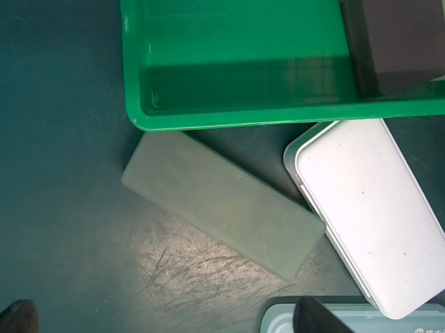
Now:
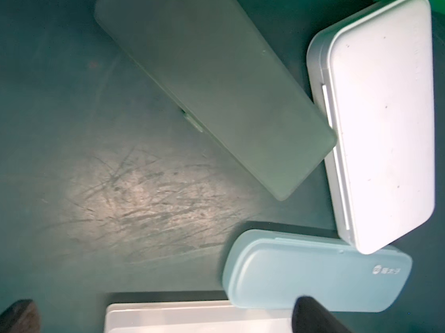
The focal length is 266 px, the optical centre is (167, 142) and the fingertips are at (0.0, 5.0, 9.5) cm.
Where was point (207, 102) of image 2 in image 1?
[208, 218]
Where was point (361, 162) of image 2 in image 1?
[356, 238]
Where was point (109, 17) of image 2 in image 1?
[131, 182]
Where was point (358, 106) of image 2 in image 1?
[336, 196]
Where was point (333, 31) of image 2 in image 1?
[296, 146]
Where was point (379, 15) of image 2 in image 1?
[328, 130]
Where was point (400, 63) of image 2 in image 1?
[363, 157]
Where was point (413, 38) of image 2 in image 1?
[368, 137]
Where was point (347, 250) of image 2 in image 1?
[376, 316]
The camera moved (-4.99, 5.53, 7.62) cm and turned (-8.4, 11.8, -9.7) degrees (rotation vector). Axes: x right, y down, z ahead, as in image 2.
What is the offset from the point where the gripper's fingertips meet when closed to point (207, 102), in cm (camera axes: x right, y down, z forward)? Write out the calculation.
Same point in image 1: (208, 218)
Lens distortion: small, but non-square pixels can throw off triangulation
Estimated depth ≈ 18.0 cm
Right of the camera = (x − centre x) × depth ÷ focal length = (207 − 167) × 18.0 ÷ 266 = 2.7 cm
Down from the camera = (y − centre y) × depth ÷ focal length = (102 − 142) × 18.0 ÷ 266 = -2.7 cm
From the fingertips = (right, down, depth) − fingertips = (2.7, -2.7, 18.0) − (0.0, 5.0, 9.5) = (2.7, -7.7, 8.5) cm
Is that point where the fingertips would close? no
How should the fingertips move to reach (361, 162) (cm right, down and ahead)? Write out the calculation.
Same point in image 1: (356, 238)
Lens distortion: small
Without the rotation = (356, 238) rotated by (8.4, -11.8, 9.7) degrees = (265, 210)
Shift in x = 265 − 361 = -96 px
Pixels from centre = 265 − 167 = 98 px
Depth = (focal length × move right − pixels from centre × move ahead) ÷ shift = (266 × (-4.99) − 98 × 7.62) ÷ (-96) = (-1327.34 − 746.76) ÷ (-96) = -2074.1 ÷ (-96) = 21.6 cm
Right of the camera ≈ 15.7 cm
Down from the camera ≈ 1.4 cm
From the fingertips = (right, down, depth) − fingertips = (15.7, 1.4, 21.6) − (0.0, 5.0, 9.5) = (15.7, -3.6, 12.1) cm
Is that point where the fingertips would close? no
